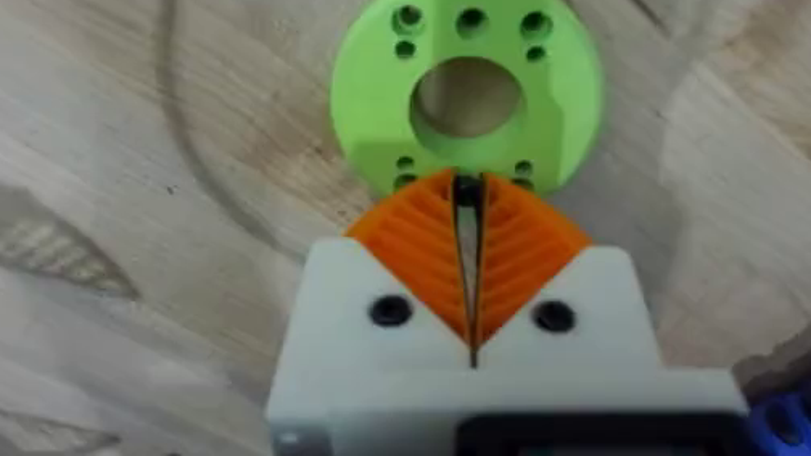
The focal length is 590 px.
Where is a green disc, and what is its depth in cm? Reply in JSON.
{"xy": [467, 10], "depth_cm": 18.0}
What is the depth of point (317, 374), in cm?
12.4
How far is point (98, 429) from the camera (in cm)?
29.5
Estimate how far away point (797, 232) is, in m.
0.234
